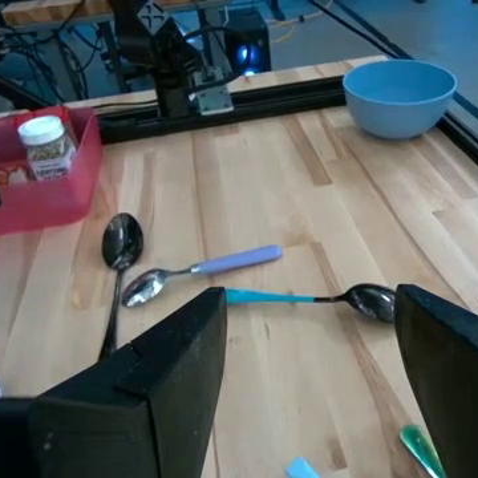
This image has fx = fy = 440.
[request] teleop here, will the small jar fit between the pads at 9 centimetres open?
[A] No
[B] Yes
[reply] [B] Yes
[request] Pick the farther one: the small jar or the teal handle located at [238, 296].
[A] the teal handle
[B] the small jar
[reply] [B] the small jar
